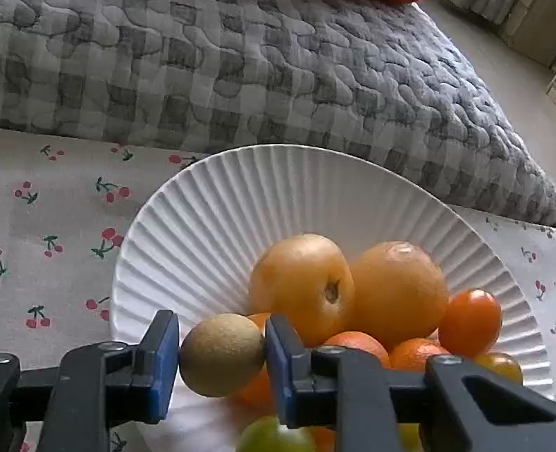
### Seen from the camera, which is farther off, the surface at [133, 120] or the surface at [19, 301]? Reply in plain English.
Looks like the surface at [133, 120].

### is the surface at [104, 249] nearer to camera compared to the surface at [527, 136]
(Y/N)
Y

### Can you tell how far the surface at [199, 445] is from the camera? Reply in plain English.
Depth: 16.6cm.

